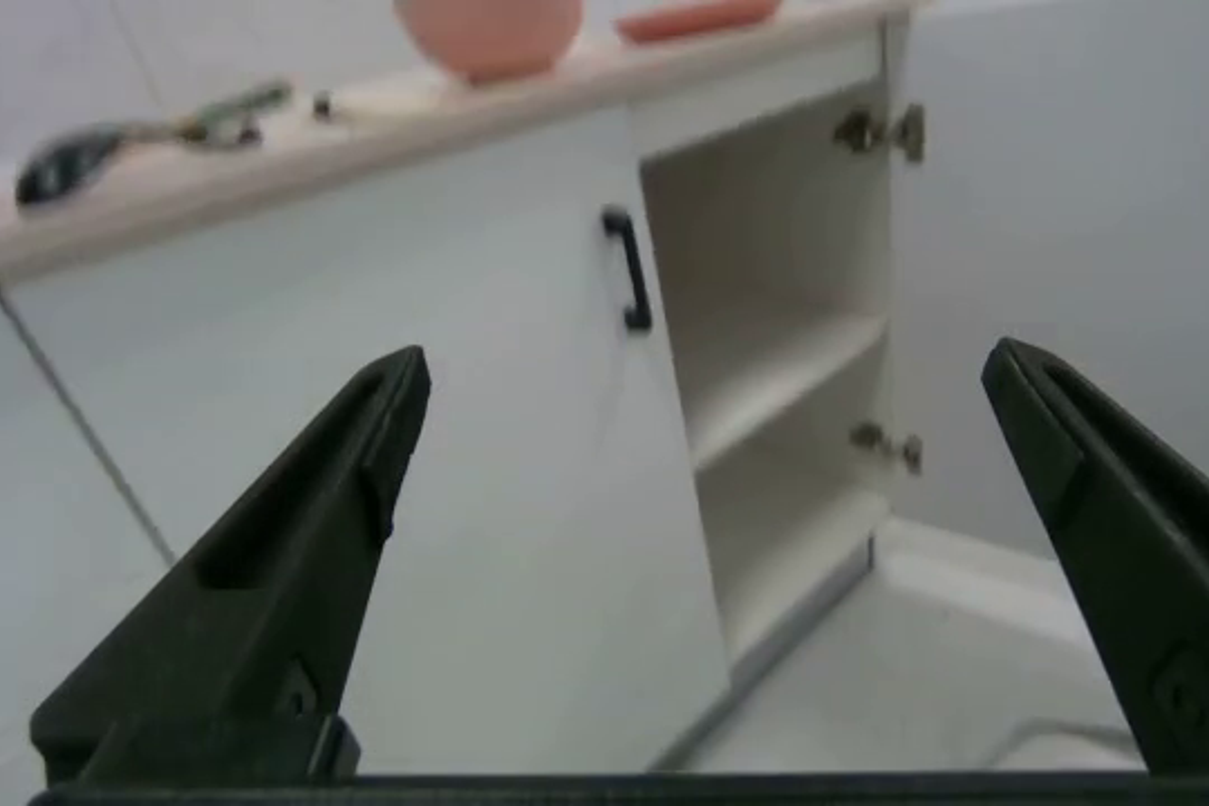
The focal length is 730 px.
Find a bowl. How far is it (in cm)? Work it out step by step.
Position in the image: (495, 41)
Endpoints: (415, 41), (572, 41)
Apparent span = 572 − 415 = 157 px
True span ≈ 11.5 cm
Depth = focal length × true span ÷ apparent span = 730 × 11.5 ÷ 157 = 53.5 cm
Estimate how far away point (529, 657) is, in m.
0.62
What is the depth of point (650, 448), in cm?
65.8
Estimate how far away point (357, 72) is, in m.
0.95
